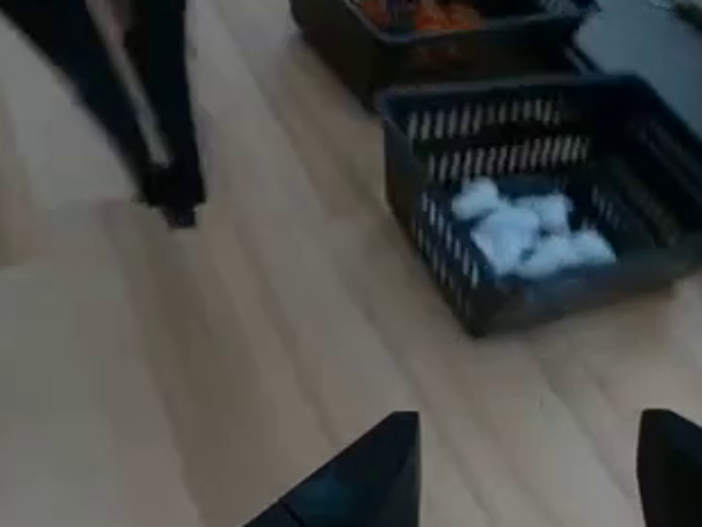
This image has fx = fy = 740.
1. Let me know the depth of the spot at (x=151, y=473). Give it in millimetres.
approximately 246 millimetres
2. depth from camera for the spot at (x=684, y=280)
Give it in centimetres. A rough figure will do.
approximately 35 centimetres
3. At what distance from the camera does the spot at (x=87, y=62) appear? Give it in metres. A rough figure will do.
approximately 0.22 metres
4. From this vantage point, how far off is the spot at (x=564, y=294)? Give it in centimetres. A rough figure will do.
approximately 29 centimetres
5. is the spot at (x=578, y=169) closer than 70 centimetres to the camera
yes
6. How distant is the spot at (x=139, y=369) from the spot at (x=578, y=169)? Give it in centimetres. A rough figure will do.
approximately 24 centimetres
